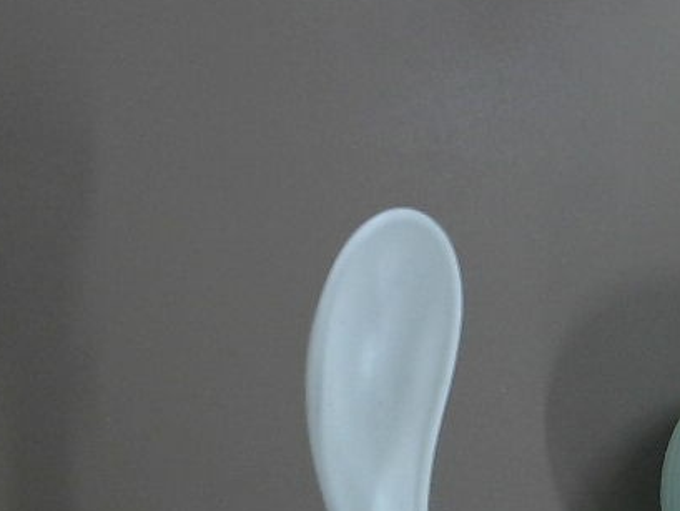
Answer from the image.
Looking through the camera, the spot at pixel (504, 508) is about 302 mm away.
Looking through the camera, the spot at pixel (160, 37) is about 306 mm away.
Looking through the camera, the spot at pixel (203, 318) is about 287 mm away.
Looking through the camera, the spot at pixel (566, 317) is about 327 mm away.
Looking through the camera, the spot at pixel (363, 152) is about 319 mm away.
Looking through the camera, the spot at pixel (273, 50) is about 317 mm away.
